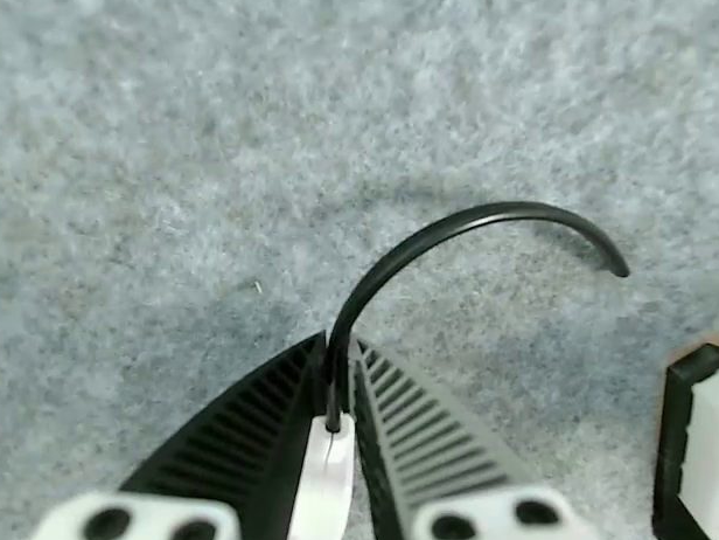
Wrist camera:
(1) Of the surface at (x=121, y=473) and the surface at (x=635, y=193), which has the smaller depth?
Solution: surface at (x=635, y=193)
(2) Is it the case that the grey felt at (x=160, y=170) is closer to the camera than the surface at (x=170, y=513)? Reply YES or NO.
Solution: NO.
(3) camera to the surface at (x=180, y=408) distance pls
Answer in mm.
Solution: 148
